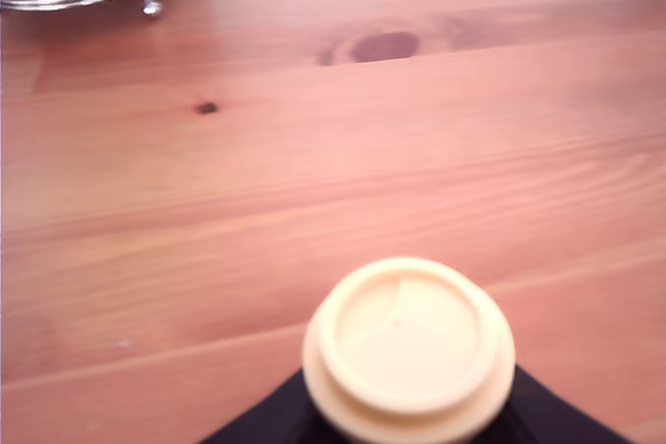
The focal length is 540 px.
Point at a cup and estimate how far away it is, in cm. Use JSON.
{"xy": [408, 357], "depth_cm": 8.2}
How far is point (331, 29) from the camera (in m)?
0.276
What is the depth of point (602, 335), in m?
0.144
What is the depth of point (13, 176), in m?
0.190
